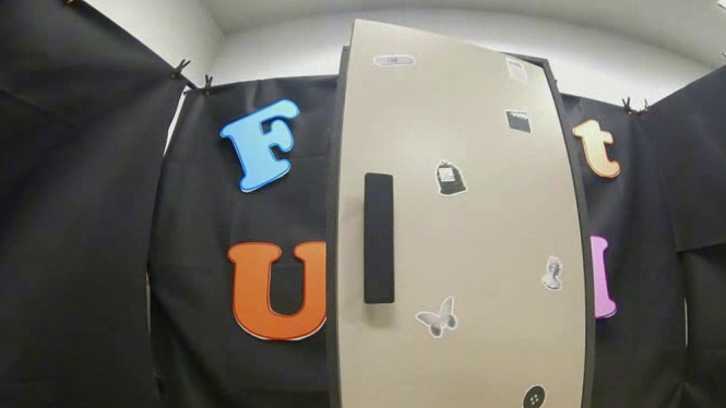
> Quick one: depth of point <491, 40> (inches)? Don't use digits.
Sixty-two inches
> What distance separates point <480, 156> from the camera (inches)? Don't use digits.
Sixteen inches
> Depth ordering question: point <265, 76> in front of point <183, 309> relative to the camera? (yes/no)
No
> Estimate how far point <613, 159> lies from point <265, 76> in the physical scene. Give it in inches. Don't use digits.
Sixty inches
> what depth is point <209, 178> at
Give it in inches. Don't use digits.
Forty-one inches
